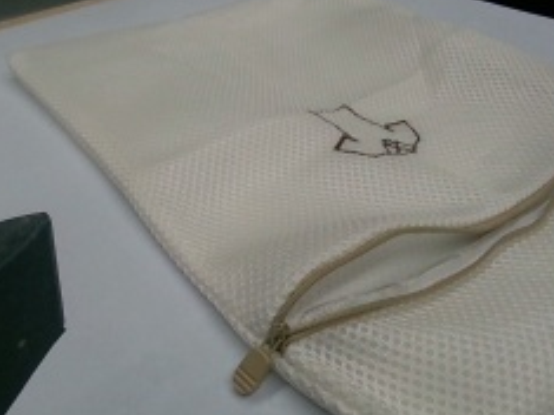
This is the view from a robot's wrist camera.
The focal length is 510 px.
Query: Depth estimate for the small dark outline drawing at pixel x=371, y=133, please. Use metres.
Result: ~0.300 metres
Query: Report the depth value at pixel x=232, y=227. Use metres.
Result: ~0.233 metres
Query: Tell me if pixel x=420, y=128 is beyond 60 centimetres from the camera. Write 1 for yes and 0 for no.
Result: 0
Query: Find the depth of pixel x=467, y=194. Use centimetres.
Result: ~25.8 centimetres
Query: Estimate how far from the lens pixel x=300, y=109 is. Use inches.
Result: ~12.4 inches
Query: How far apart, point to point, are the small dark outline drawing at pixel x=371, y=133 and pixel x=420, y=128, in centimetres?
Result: ~3.3 centimetres
